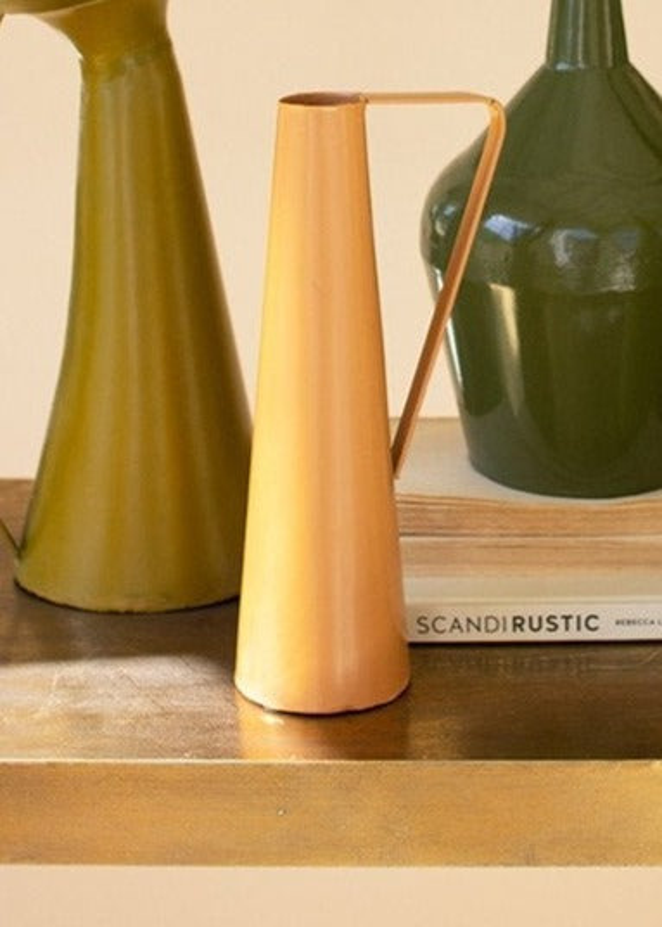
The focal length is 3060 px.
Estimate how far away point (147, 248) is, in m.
1.603
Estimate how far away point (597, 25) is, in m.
1.618
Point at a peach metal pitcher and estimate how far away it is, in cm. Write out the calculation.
Position in the image: (329, 421)
Endpoints: (313, 711), (360, 94)
Size in pixels = √((360 − 313)² + (711 − 94)²) = 619 px
Actual size ≈ 30.0 cm
Distance = focal length × actual size / size in pixels = 3060 × 30.0 / 619 = 148.3 cm
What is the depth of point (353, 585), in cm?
149.8
